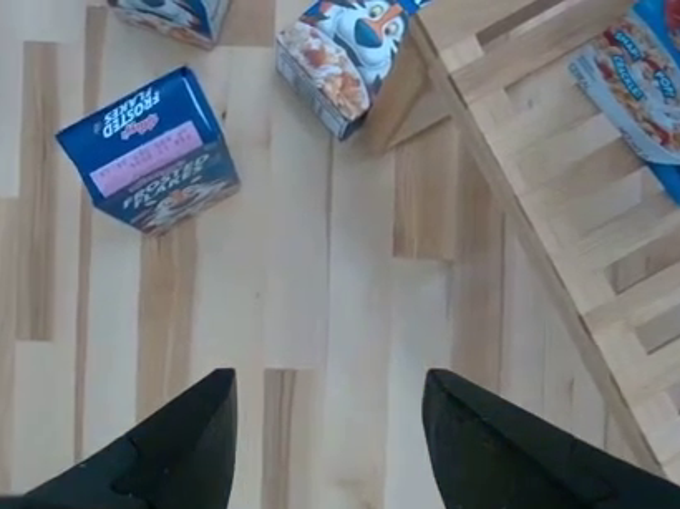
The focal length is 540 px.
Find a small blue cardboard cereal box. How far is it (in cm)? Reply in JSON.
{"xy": [145, 148], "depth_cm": 24.7}
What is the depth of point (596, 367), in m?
0.212
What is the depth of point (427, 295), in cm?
37.3
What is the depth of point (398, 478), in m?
0.375
